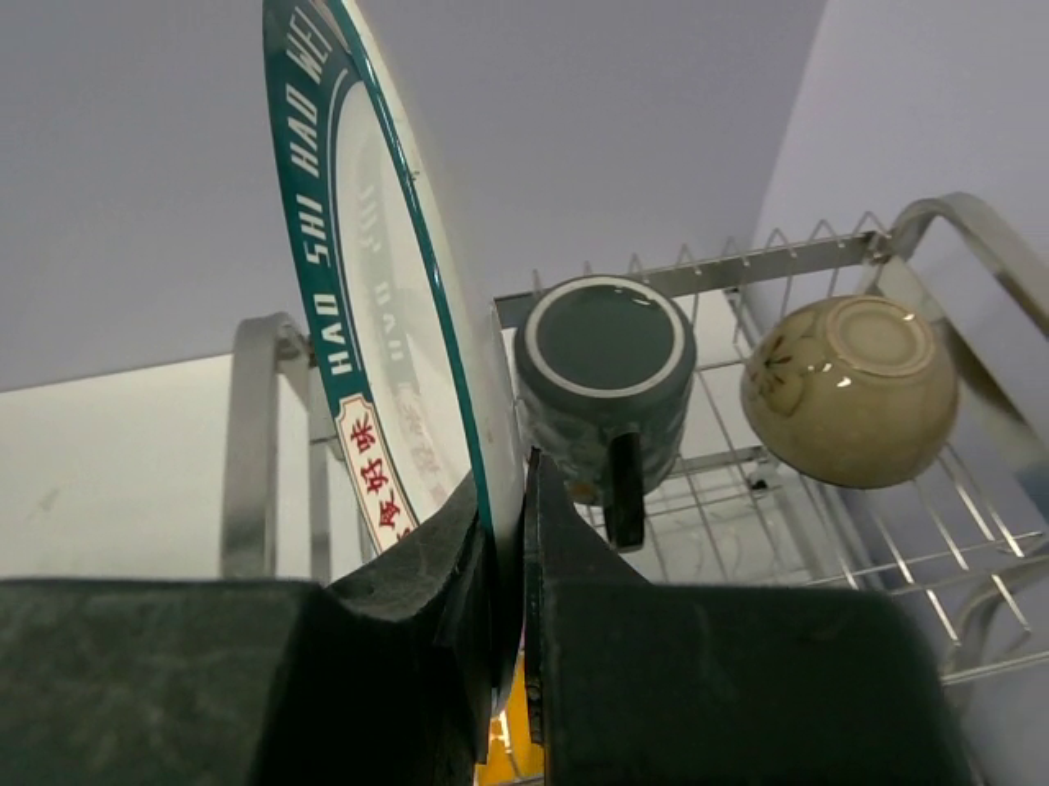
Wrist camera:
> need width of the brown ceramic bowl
Maybe 10.2 centimeters.
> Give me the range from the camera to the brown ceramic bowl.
Depth: 31.3 centimeters.
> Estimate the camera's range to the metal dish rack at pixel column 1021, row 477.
Looks like 32.9 centimeters.
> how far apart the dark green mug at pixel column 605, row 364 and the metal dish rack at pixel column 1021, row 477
~23.3 centimeters
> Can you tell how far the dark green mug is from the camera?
The camera is 28.2 centimeters from the dark green mug.
